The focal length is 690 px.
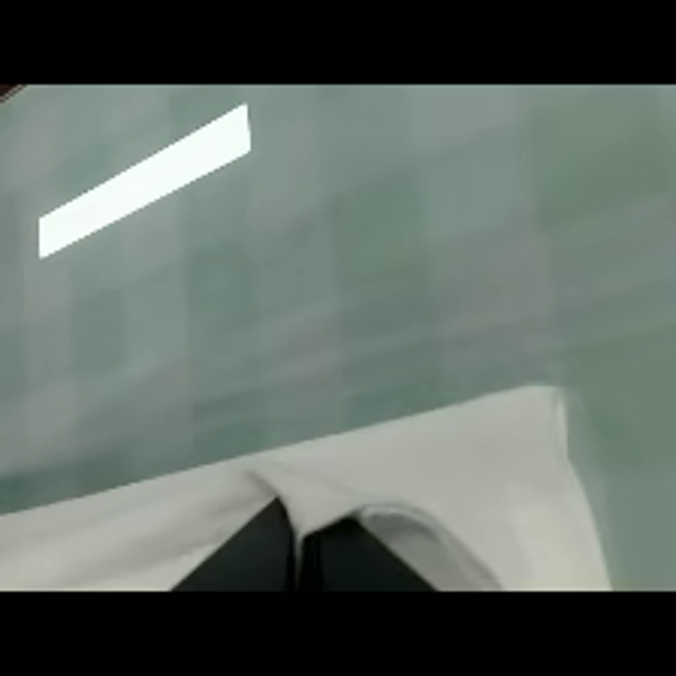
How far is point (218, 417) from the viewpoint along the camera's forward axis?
294mm

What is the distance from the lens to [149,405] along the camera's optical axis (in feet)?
1.044

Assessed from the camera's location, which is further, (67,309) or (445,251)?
(67,309)

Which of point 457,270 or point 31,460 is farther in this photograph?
point 31,460

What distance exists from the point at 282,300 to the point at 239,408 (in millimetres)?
48

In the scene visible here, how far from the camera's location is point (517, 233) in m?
0.229

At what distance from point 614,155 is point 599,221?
21 millimetres

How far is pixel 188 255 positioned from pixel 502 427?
6.55 inches

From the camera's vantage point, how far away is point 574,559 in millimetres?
204

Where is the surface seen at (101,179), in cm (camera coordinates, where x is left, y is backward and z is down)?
(10.0, -35.8, -10.2)

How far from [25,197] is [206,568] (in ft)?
1.050

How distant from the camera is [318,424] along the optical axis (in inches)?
10.41

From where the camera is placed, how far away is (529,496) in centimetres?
21.1

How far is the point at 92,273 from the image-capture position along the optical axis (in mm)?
352

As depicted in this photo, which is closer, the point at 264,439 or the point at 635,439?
the point at 635,439

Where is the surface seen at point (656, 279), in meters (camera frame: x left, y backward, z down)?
(-0.105, -0.202, -0.028)

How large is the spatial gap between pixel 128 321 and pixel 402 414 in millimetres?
153

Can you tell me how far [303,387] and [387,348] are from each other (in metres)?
0.039

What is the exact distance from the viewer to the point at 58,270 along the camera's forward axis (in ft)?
1.203

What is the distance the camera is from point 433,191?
0.821 ft

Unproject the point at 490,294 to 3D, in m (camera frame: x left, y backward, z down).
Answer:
(-0.066, -0.232, -0.027)
